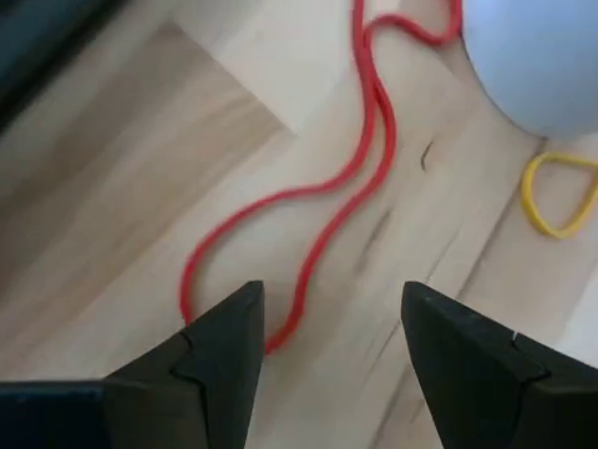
What is the depth gap between the gripper fingertips and the white plant pot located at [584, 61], along the approach direction only?
2.6 centimetres
Is the white plant pot on the gripper's line, within 5 centimetres? True or false?
False
